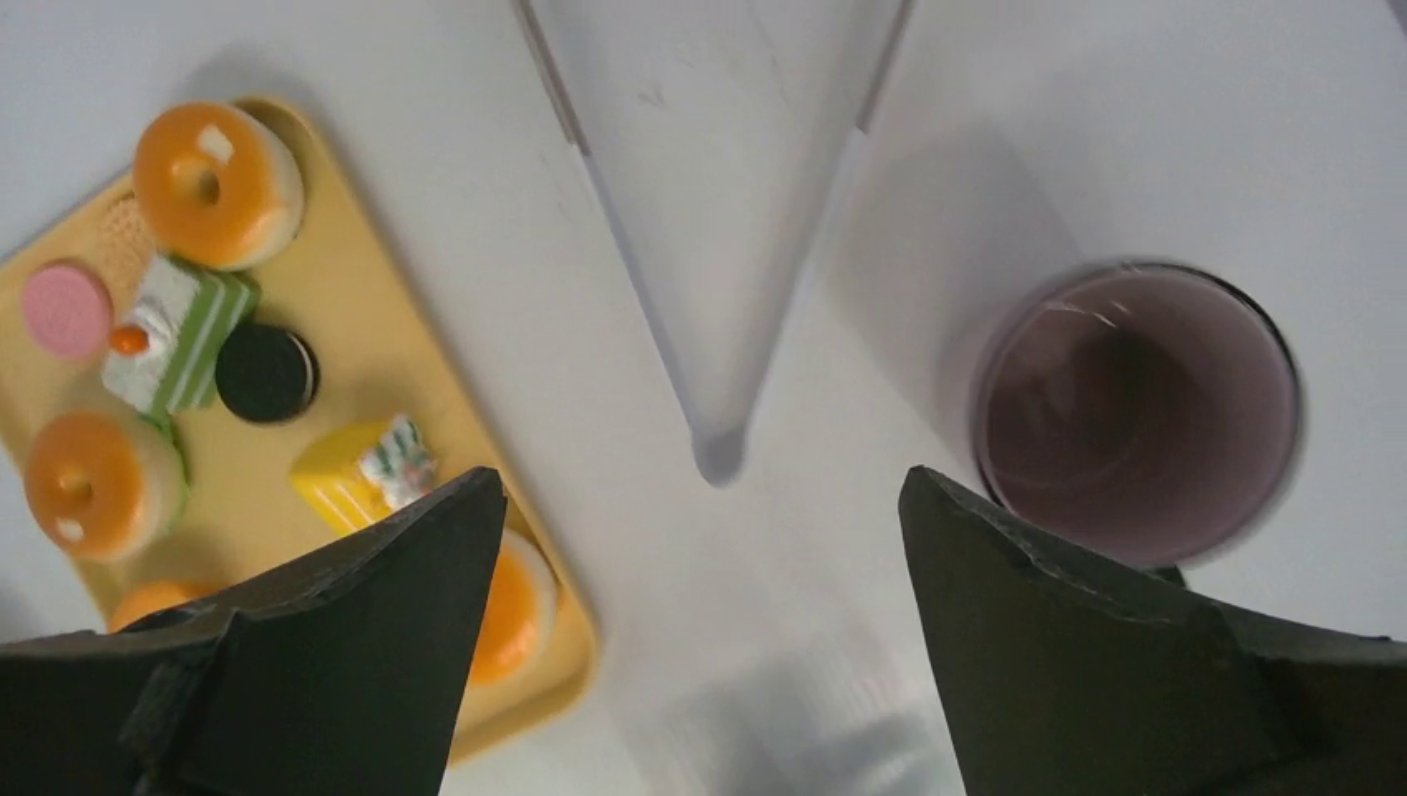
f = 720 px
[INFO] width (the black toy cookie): 0.05 m.
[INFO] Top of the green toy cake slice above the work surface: 0.04 m.
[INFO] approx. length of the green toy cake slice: 0.07 m.
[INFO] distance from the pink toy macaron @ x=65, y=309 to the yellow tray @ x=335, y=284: 0.14 m.
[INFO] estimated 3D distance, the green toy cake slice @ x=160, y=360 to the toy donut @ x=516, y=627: 0.19 m.
